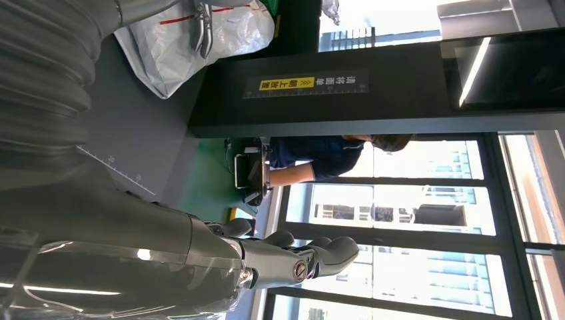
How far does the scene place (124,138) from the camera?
34.3 cm

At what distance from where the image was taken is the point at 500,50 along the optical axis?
0.395 metres

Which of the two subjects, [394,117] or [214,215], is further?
[214,215]

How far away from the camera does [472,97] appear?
1.230 feet

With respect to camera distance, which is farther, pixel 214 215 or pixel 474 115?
pixel 214 215

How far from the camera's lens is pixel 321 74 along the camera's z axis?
455 mm

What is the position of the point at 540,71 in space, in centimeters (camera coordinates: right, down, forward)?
(33.3, -11.9, 36.6)

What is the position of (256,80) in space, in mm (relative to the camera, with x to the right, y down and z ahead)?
(-43, -140, 481)

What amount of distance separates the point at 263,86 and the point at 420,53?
9.63 inches

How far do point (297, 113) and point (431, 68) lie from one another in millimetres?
203

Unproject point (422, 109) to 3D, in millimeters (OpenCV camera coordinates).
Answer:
(190, -74, 387)

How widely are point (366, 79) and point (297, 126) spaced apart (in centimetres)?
12.5

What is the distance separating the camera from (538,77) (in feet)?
1.190

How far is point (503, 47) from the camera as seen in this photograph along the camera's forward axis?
39.7 centimetres

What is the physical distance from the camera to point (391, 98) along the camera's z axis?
0.406m

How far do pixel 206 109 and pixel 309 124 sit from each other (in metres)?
0.177

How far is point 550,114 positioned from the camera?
0.341m

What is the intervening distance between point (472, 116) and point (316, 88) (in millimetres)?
214

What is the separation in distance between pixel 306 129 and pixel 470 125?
0.221 metres

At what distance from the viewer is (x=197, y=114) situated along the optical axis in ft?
1.567
